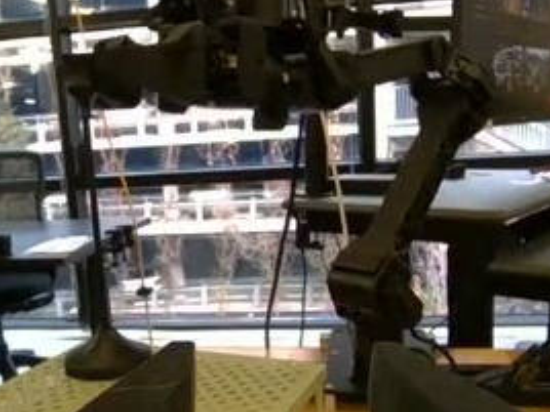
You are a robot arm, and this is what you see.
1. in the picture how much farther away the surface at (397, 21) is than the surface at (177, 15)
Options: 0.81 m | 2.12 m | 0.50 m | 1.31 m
0.81 m
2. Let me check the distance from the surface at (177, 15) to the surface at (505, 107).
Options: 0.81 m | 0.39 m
0.81 m
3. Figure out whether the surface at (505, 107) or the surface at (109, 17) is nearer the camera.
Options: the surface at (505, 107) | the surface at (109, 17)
the surface at (505, 107)
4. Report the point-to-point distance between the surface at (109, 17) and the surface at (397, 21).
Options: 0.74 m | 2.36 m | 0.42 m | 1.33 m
2.36 m
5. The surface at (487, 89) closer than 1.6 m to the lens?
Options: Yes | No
Yes
